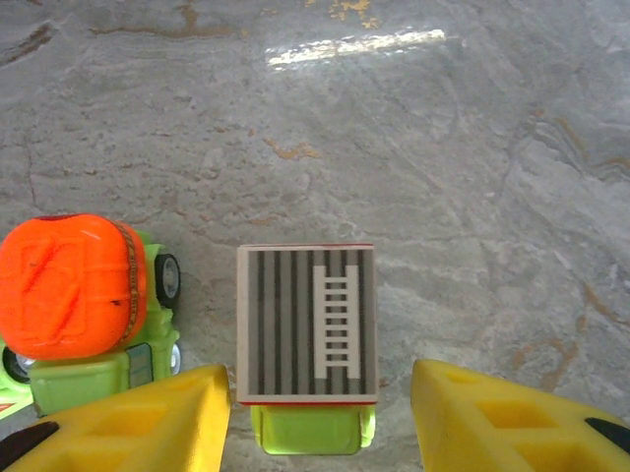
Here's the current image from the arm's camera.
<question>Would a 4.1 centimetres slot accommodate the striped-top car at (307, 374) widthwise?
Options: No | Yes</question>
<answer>Yes</answer>
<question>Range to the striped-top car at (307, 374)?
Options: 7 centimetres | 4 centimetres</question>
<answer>7 centimetres</answer>
